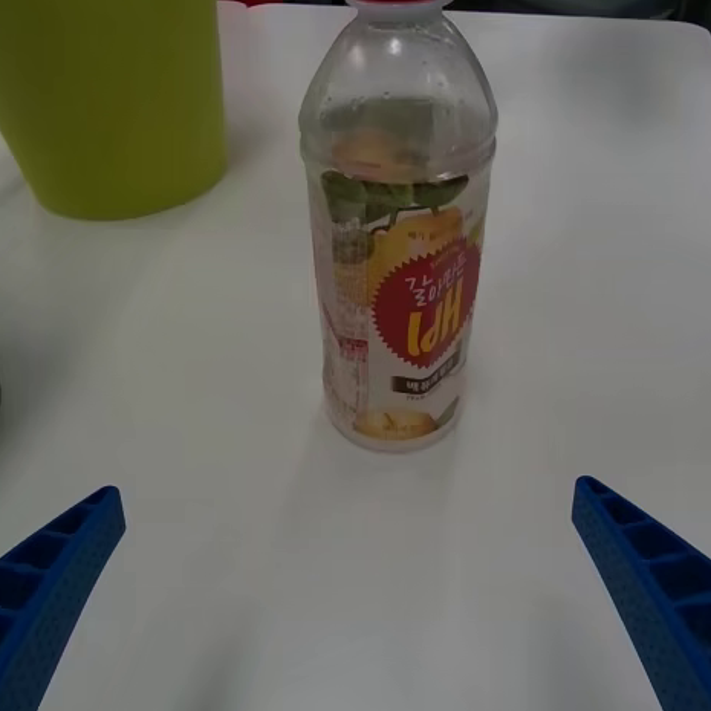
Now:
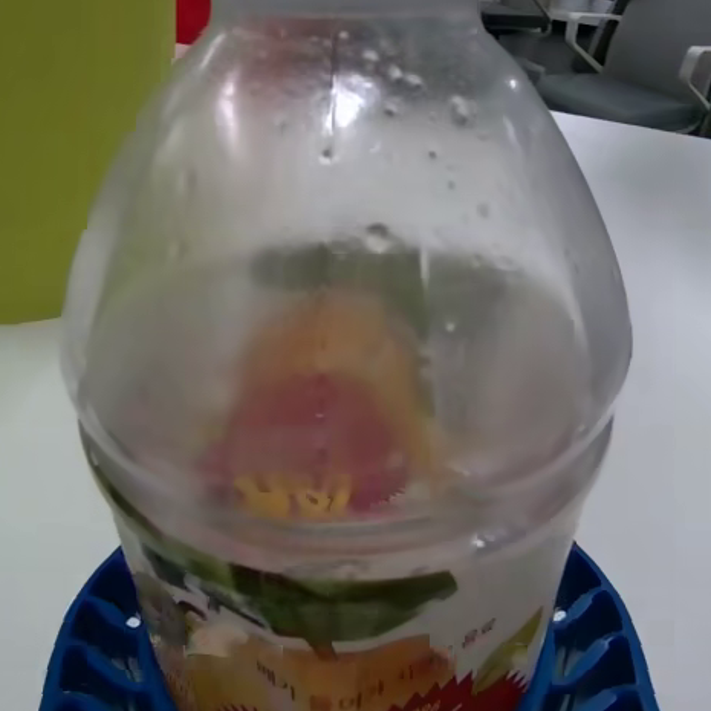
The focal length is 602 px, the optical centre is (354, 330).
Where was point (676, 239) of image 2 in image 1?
[608, 105]
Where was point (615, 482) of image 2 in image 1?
[548, 258]
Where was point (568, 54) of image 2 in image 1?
out of view
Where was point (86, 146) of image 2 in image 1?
[172, 82]
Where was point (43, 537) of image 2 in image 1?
[200, 319]
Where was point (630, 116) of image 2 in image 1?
[606, 8]
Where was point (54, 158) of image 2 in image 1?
[154, 93]
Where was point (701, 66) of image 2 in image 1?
out of view
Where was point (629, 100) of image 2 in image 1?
out of view
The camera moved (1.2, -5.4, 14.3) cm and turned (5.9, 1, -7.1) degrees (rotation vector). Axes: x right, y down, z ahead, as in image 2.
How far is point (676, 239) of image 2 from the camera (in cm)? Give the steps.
In image 1: (608, 105)
Lens distortion: small
With the camera's turn undone = (608, 105) rotated by (-5.9, -1, 7.1) degrees = (610, 205)
Disparity in x = 610 - 676 = -66 px
Pixels from centre = 610 - 354 = 256 px
Depth = (focal length × move right - pixels from centre × move ahead) / disparity = (602 × 1.2 - 256 × 14.3) / (-66) = (722.4 - 3660.8) / (-66) = -2938.4 / (-66) = 44.5 cm
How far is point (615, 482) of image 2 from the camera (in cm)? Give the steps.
In image 1: (548, 258)
Lens distortion: small
With the camera's turn undone = (548, 258) rotated by (-5.9, -1, 7.1) degrees = (539, 344)
Disparity in y = 344 - 482 = -138 px
Pixels from centre = 344 - 330 = 14 px
Depth = (focal length × move down - pixels from centre × move ahead) / disparity = (602 × (-5.4) - 14 × 14.3) / (-138) = (-3250.8 - 200.2) / (-138) = -3451 / (-138) = 25.0 cm
